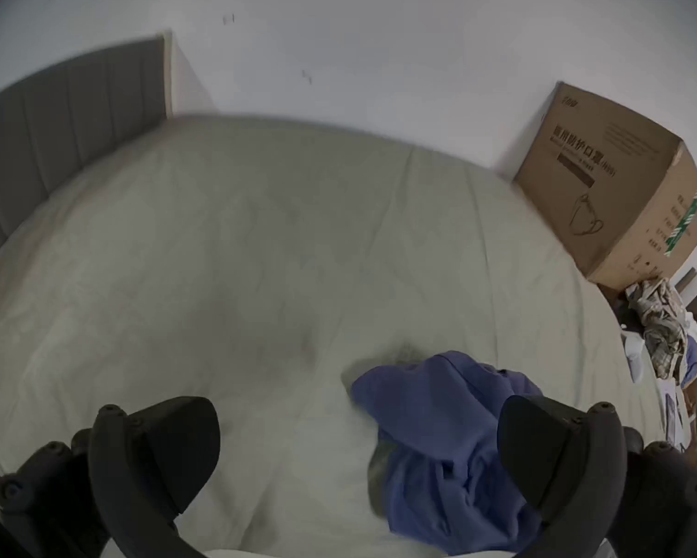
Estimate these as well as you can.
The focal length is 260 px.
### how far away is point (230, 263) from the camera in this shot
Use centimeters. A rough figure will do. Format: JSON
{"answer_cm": 34}

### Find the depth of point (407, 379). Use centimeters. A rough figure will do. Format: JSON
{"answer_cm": 21}

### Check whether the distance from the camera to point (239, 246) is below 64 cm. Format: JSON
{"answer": true}

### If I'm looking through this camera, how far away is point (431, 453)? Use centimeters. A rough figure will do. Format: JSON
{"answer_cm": 17}

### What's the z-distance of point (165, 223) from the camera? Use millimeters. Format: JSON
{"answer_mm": 370}

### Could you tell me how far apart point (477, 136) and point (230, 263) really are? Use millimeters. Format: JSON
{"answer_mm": 990}

